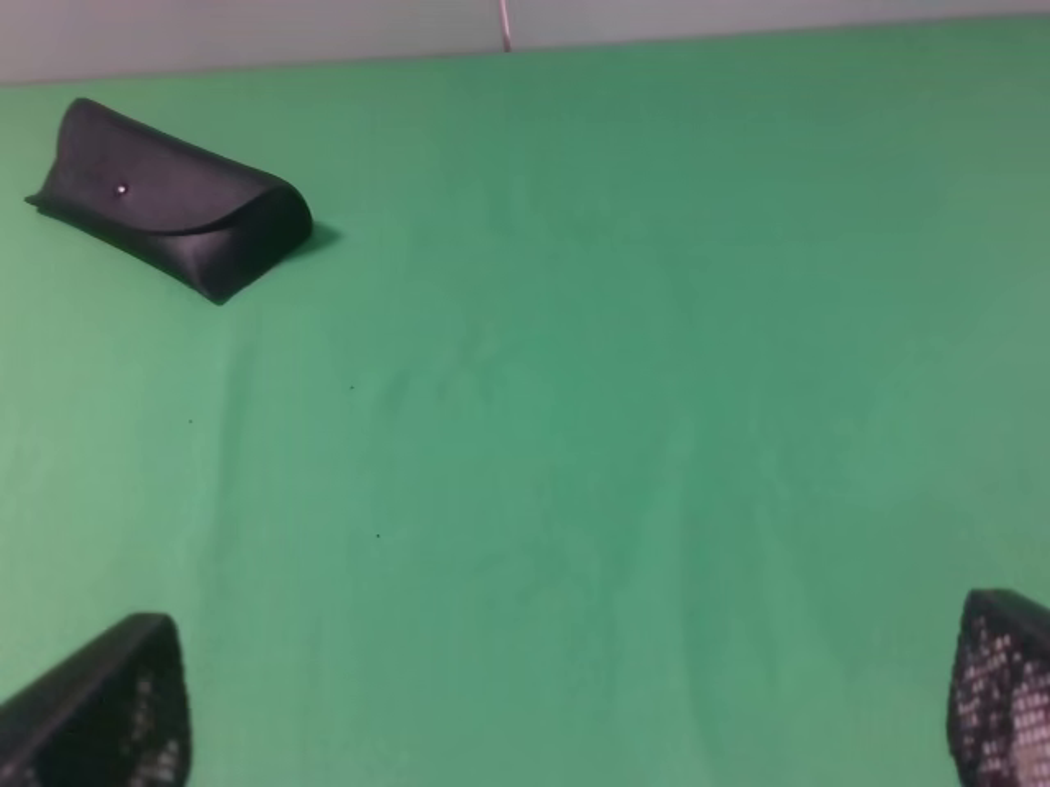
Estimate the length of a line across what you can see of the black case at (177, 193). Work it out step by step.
Real size ≈ 6.8 cm
Edge pixels: (144, 261), (200, 149)
Size in pixels = √((200 - 144)² + (261 - 149)²) = 125 px
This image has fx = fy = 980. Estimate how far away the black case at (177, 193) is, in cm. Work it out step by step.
Depth = focal length · real size / size in pixels = 980 · 6.8 / 125 = 53.3 cm
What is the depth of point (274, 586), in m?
0.41
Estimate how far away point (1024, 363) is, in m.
0.44
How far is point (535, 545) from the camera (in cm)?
41.1
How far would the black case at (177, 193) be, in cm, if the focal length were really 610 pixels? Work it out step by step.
Depth = focal length · real size / size in pixels = 610 · 6.8 / 125 = 33.2 cm
